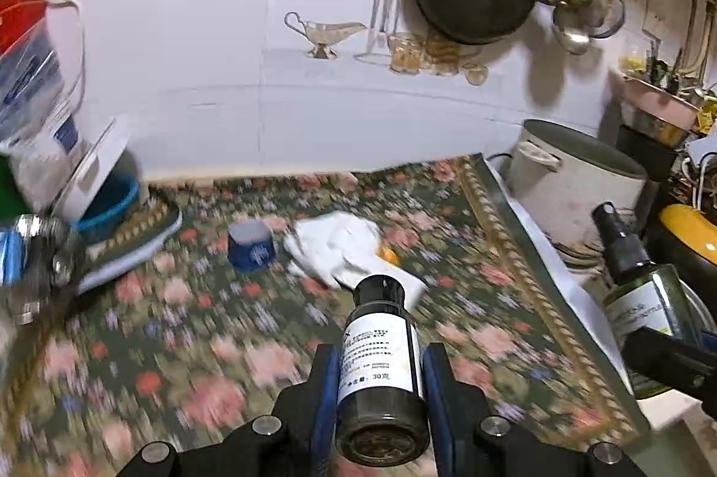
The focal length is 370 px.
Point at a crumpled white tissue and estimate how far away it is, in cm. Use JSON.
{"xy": [336, 250], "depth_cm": 45.5}
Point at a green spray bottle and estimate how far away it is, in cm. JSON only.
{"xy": [641, 302], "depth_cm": 12.6}
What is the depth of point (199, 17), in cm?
43.9
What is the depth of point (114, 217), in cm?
45.6
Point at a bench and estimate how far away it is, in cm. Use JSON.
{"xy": [680, 411], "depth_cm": 35.3}
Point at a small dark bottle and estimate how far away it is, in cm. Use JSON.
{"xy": [380, 381], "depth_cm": 10.1}
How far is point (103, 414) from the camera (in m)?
0.27
